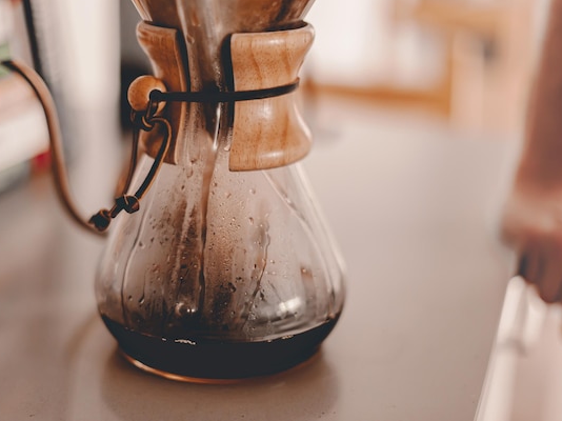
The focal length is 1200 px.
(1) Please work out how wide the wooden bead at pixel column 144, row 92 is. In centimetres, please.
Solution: 1.9
